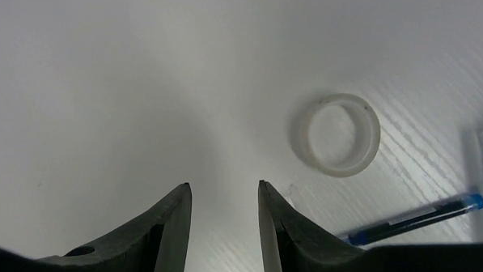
In the left-right direction, how far is the blue pen at [432, 214] from the fingers? (in inches)

5.3 inches right.

How far ahead, along the approach direction, is the blue pen at [432, 214] from the gripper fingers? (in inches)

About 0.7 inches.

